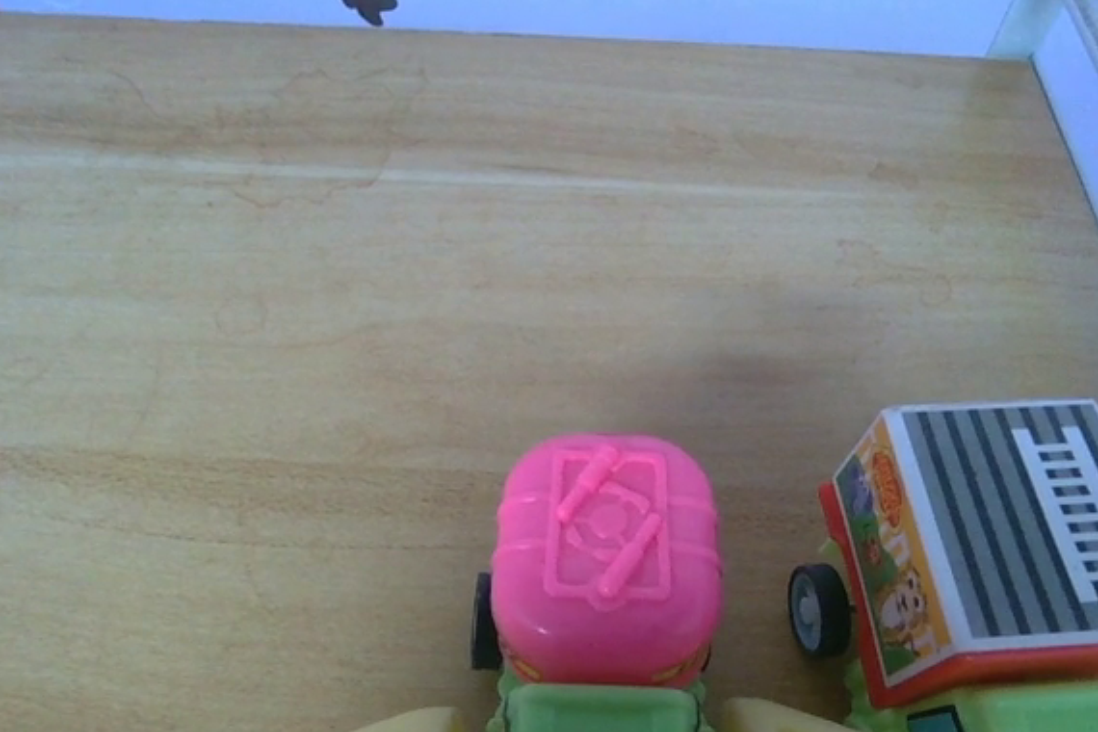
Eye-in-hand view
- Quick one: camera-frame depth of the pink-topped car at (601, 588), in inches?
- It's 3 in away.
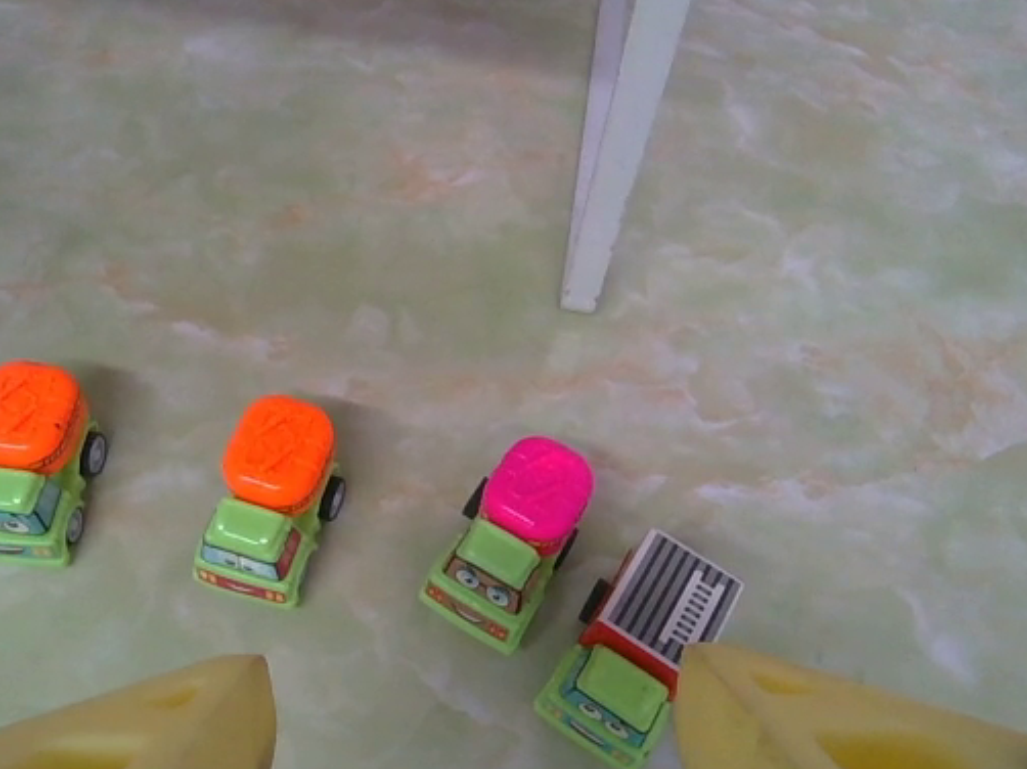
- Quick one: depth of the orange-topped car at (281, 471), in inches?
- It's 8 in away.
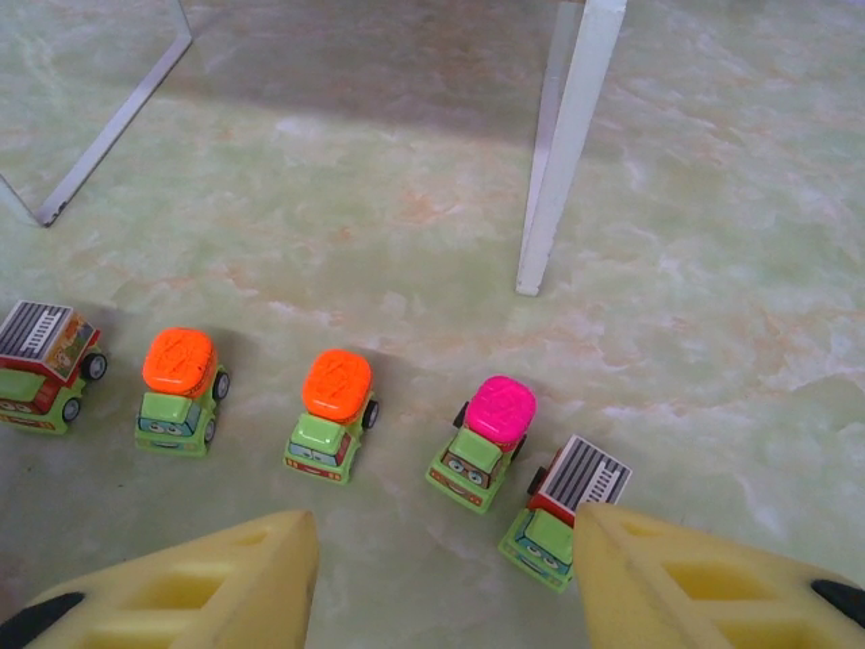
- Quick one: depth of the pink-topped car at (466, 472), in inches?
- It's 8 in away.
